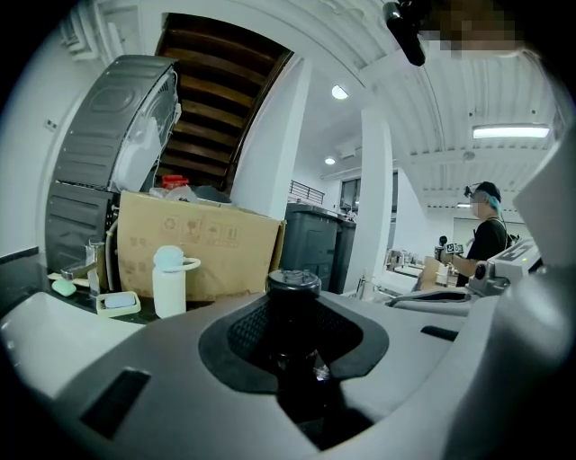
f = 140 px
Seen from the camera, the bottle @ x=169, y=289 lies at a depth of 24.5 cm.
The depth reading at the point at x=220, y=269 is 39.9 cm.
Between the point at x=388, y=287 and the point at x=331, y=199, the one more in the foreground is the point at x=388, y=287.
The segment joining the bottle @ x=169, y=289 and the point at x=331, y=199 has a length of 818.0 cm.
